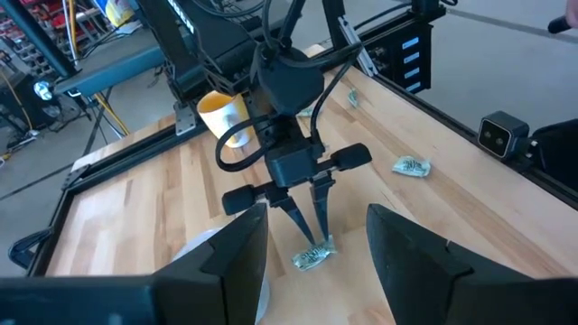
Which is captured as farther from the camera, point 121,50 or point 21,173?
point 21,173

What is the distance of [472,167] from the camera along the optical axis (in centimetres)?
39.1

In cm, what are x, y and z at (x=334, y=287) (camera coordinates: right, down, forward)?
(5.0, 14.1, 33.7)

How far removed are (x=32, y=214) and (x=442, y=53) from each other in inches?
133.52

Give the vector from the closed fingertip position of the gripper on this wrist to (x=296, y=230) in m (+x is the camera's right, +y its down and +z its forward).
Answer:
(-0.003, 0.072, 0.300)

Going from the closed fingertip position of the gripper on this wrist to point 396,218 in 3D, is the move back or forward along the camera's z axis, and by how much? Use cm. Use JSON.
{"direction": "back", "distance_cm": 1.9}

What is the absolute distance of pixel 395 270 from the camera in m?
0.083

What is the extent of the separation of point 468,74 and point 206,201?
1944 millimetres

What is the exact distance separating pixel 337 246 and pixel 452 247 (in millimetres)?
314

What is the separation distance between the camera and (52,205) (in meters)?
2.306

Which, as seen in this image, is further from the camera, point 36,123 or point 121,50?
point 36,123

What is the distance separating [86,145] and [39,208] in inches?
30.61

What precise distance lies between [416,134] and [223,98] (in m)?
0.369

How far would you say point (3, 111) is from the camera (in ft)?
11.132

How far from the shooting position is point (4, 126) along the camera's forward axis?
3.463 metres

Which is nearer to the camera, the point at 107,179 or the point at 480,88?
the point at 107,179

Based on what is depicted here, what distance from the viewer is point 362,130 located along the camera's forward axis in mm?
516

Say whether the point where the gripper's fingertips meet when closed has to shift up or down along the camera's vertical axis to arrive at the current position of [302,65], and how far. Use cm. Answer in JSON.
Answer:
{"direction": "up", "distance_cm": 11.7}

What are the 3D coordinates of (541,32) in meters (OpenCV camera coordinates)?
(1.640, -0.876, 1.901)

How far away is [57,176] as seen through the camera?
2.642 m

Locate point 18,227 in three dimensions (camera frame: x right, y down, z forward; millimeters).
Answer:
(-2110, 483, 2237)

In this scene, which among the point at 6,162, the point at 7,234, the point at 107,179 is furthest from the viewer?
the point at 6,162

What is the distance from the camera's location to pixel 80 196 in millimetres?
658

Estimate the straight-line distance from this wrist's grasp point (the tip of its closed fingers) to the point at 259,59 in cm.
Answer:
21.4

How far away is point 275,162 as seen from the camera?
0.298 meters

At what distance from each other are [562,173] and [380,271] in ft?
1.270

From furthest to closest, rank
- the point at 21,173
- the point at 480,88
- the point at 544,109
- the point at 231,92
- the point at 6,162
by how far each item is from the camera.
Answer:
1. the point at 6,162
2. the point at 21,173
3. the point at 480,88
4. the point at 544,109
5. the point at 231,92
